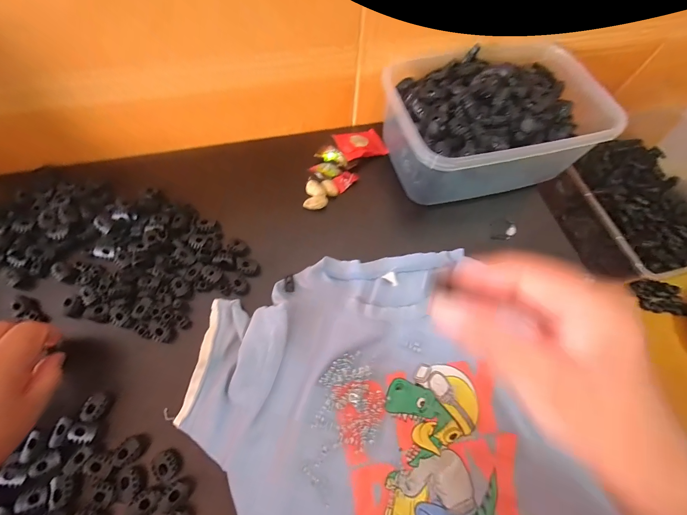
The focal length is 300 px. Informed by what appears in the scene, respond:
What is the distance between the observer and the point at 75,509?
0.732 ft

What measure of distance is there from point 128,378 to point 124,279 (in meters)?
0.119

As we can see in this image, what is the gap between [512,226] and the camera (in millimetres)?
359

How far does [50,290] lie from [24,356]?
9.6 cm

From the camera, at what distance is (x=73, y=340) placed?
293mm

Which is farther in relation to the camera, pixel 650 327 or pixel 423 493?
pixel 650 327

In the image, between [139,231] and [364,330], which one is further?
[139,231]

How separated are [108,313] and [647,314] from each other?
829 millimetres

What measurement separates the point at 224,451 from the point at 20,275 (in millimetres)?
268

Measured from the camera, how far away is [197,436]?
0.807 ft

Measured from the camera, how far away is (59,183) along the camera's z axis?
0.336m

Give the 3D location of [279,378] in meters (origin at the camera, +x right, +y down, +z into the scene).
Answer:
(-0.058, 0.110, 0.270)

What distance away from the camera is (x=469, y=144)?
0.996 feet

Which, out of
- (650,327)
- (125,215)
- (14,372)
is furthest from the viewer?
(650,327)

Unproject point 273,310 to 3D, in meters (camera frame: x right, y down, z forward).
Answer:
(-0.066, 0.049, 0.276)

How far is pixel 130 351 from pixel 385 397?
28.0 cm

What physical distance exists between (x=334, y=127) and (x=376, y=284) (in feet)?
0.768

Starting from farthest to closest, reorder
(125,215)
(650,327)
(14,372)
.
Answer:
1. (650,327)
2. (125,215)
3. (14,372)

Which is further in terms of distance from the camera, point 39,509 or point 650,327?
point 650,327

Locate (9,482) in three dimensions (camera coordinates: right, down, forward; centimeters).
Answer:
(-25.7, 17.4, 22.8)

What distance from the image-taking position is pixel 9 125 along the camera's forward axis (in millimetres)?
303

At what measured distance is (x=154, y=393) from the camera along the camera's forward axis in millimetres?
340

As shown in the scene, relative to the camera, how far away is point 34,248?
29.8cm
